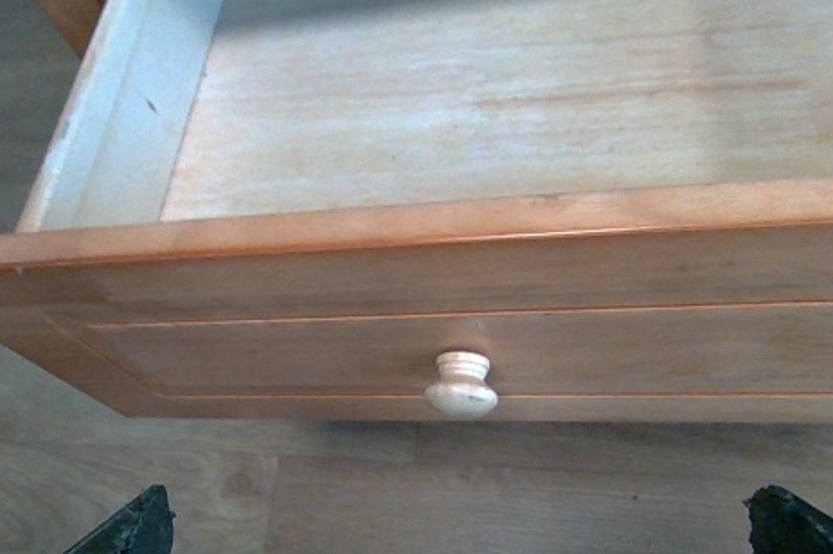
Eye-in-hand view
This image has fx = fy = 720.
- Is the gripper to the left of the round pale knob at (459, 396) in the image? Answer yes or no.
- Yes.
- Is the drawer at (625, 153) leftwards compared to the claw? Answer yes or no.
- No.
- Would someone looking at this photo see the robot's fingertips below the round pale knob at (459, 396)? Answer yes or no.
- Yes.
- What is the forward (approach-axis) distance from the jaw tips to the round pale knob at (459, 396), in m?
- 0.123 metres.
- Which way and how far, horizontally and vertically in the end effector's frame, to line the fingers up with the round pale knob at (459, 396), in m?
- Right by 0.014 metres, down by 0.066 metres.
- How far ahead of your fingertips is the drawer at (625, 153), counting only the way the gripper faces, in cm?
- 24.0 centimetres.
